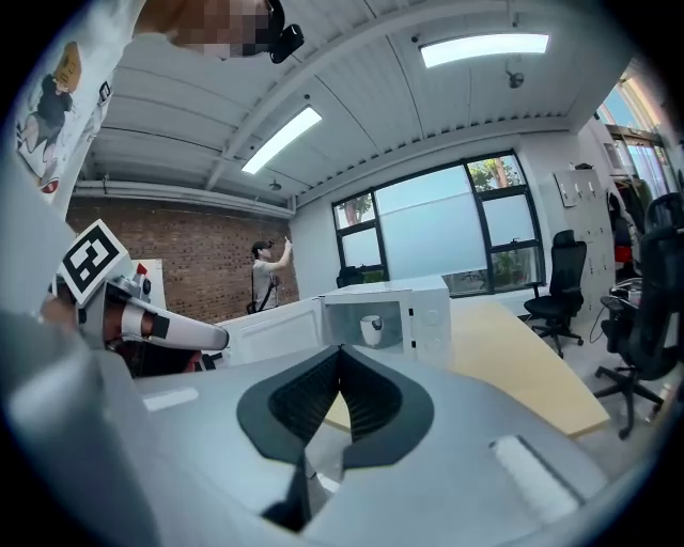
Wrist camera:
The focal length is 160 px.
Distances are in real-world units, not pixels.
The estimated distance from pixel [378, 157] to pixel [337, 326] is two hundred eighty-four centimetres.
Pixel [267, 151] has a depth from the camera of one hundred forty-nine centimetres.
The vector from pixel [392, 167] to pixel [267, 151] has a length of two hundred one centimetres.
The photo places pixel [378, 157] at a depth of two hundred thirty-eight centimetres.
Between pixel [199, 297] and pixel [250, 360], the distance is two hundred seventy-one centimetres.
The z-distance from the camera to pixel [392, 167] is two hundred forty-four centimetres.
Between pixel [391, 168] and pixel [199, 297], the greater distance from the camera belongs to pixel [391, 168].
The distance between the camera and pixel [337, 326] comes out to sixty-five centimetres.
